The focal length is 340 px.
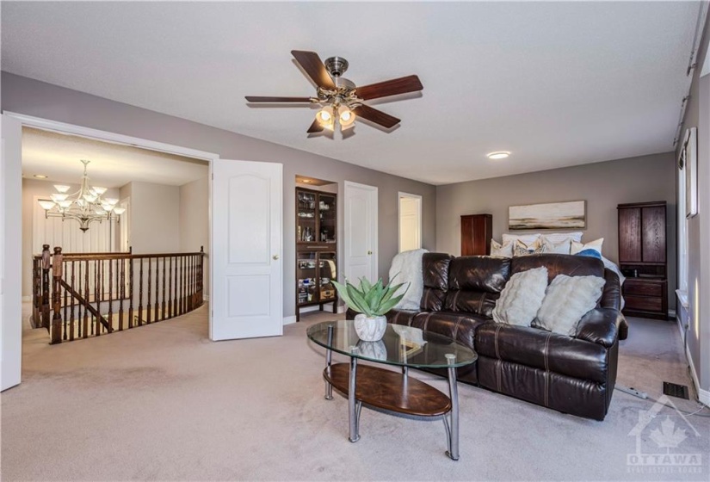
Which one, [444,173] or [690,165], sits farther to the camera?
[444,173]

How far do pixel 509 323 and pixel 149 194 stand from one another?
294 inches

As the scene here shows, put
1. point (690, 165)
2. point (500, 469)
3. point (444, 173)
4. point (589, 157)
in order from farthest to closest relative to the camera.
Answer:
point (444, 173) > point (589, 157) > point (690, 165) > point (500, 469)

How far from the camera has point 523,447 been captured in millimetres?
1828

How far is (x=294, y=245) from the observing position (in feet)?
16.0

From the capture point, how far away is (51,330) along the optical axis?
13.3 feet

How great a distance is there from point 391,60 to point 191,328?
3.96 metres

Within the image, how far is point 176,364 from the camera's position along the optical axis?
10.2ft

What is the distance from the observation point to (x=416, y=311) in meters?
3.14

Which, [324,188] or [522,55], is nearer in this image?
[522,55]

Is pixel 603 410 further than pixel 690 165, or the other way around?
pixel 690 165

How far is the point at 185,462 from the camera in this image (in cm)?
171

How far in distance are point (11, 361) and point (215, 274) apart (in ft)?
5.69

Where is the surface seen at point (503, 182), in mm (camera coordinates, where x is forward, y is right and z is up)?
(6727, 2905, 1150)

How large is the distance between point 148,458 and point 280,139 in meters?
3.61

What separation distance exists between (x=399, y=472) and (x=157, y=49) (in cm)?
299

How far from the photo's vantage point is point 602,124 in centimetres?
384

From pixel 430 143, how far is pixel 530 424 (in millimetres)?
3432

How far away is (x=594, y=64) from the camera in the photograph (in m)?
2.57

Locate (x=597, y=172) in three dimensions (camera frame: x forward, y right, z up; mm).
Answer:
(5660, 3985, 1123)

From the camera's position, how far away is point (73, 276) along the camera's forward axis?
14.5 ft

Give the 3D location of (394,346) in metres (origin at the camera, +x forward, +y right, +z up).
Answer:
(2.07, 0.24, -0.63)

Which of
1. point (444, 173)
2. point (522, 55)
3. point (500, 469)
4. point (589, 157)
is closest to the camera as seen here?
point (500, 469)
